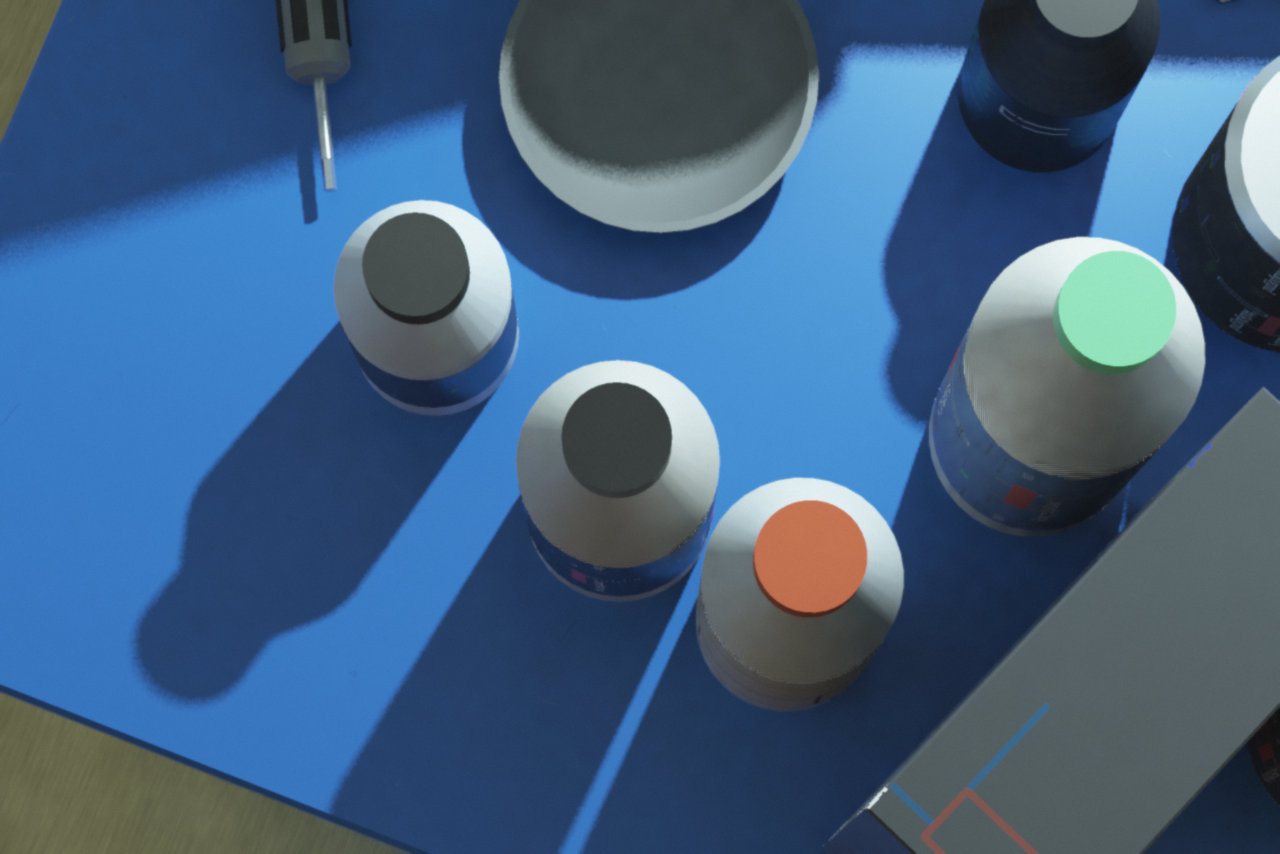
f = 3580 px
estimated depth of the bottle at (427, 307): 101.0 centimetres.
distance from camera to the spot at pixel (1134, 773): 88.0 centimetres.
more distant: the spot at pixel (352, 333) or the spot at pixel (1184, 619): The spot at pixel (352, 333).
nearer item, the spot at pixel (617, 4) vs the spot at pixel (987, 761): The spot at pixel (987, 761).
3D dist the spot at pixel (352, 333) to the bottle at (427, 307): 3.9 centimetres.
